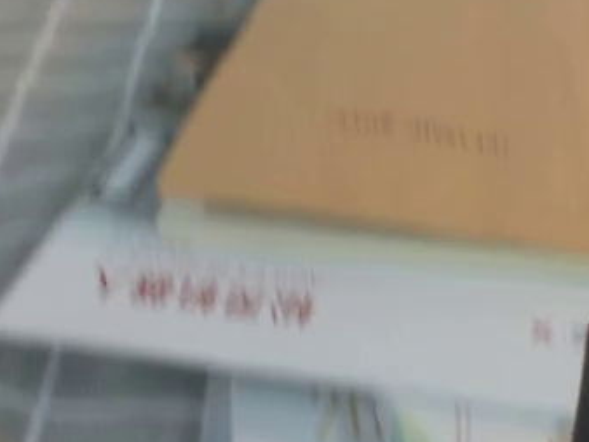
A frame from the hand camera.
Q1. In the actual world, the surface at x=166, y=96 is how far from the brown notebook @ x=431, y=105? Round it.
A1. 4 in

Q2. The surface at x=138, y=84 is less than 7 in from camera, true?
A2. No

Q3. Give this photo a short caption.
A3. Blurry stack of books or notebooks

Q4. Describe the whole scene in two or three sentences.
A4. A blurry close-up shows a tan, book-like item with faint dark lettering on its cover, resting on a white item marked with red characters. More pale, printed material is partly visible below them. The stack sits on a grey surface with lighter lines, and some indistinct objects are blurred in the background at the upper left.

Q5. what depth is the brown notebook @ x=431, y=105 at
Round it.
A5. 14 in

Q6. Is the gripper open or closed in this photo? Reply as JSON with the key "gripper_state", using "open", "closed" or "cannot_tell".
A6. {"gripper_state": "cannot_tell"}

